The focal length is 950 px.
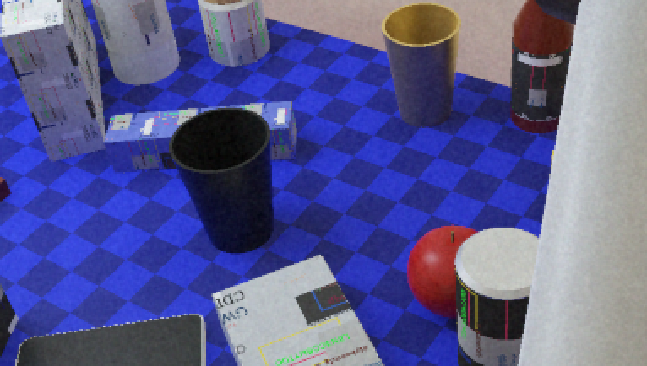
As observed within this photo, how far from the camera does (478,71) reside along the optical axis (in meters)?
1.178

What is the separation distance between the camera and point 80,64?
92.3cm

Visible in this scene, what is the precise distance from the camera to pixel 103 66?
1088 mm

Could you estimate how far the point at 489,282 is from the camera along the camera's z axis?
62.4cm

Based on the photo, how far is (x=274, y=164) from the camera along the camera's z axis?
0.926m
